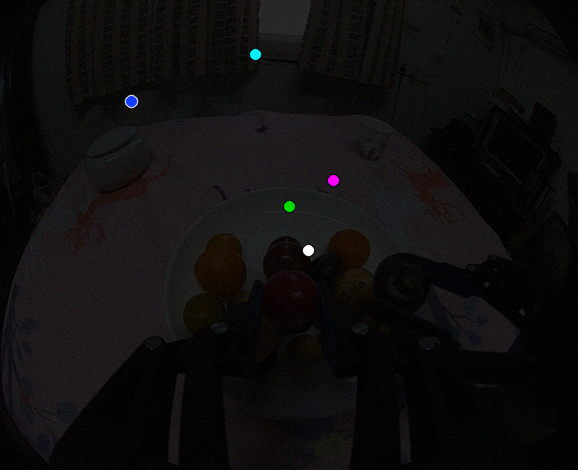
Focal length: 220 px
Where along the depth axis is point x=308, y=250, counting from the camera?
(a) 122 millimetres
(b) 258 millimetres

b

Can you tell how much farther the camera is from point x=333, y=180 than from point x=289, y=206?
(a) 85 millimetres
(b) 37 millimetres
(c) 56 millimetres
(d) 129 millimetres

a

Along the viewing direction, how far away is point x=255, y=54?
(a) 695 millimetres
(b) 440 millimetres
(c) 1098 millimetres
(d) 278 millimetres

a

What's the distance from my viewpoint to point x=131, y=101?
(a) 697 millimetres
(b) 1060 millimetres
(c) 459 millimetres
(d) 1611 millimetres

a

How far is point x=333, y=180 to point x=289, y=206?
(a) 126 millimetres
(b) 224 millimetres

a

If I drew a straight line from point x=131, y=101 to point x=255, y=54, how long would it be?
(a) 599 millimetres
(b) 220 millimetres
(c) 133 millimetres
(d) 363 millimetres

a

